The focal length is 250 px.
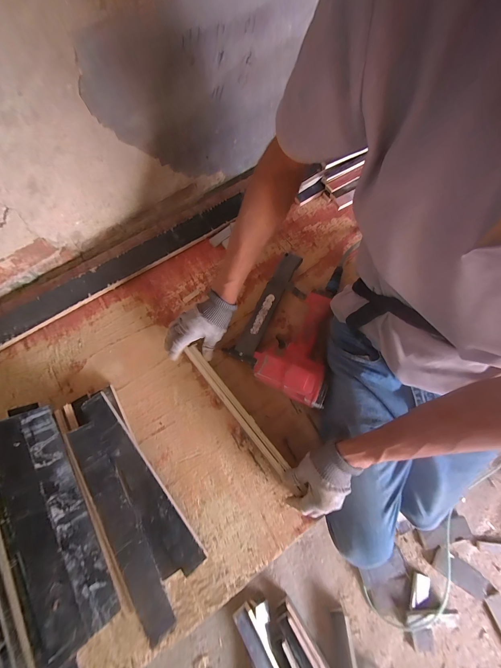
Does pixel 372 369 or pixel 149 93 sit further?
pixel 149 93

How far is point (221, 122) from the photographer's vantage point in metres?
0.626

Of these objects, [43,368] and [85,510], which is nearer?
[85,510]

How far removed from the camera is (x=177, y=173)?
662mm

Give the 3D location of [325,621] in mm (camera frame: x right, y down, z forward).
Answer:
(281, 1084, 949)

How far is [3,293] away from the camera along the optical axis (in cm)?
64.2

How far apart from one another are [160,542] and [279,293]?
550mm

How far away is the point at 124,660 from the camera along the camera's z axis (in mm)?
442

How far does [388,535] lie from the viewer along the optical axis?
449 mm

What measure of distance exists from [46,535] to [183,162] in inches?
32.31

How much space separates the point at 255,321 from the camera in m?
0.573

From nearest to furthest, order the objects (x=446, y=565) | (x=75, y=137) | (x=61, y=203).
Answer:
(x=75, y=137), (x=61, y=203), (x=446, y=565)

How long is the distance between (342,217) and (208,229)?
38.9cm

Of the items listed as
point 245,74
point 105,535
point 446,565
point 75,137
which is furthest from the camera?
point 446,565

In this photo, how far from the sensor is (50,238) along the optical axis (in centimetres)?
60.2

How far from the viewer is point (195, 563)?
1.491 feet

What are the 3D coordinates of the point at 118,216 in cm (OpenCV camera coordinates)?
(-34.4, -30.9, 66.0)

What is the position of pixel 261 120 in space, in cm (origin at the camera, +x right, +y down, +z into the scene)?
(3.0, -59.4, 70.3)

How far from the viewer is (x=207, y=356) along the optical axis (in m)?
0.539

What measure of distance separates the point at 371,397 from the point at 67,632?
60.0 centimetres

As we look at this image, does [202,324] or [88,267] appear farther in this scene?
[88,267]

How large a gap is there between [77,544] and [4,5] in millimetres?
837

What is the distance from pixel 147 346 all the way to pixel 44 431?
0.808 ft
